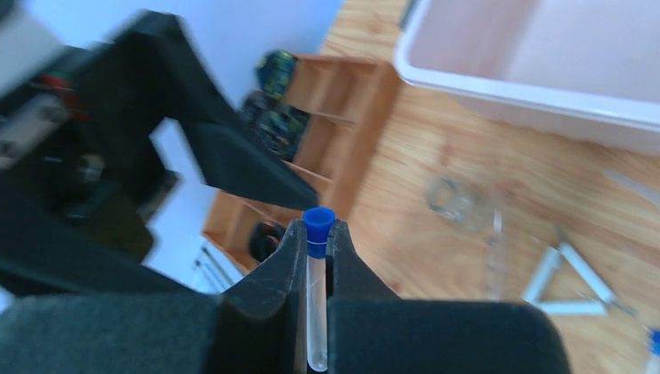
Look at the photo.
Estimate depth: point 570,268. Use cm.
Roughly 33.6 cm.
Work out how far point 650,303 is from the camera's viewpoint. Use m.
Roughly 0.294 m.
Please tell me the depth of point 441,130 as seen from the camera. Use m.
Roughly 0.462 m.
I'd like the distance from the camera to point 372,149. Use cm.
Roughly 52.2 cm.
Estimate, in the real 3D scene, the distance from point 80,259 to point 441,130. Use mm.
Roughly 411 mm.
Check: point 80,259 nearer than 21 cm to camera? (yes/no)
Yes.
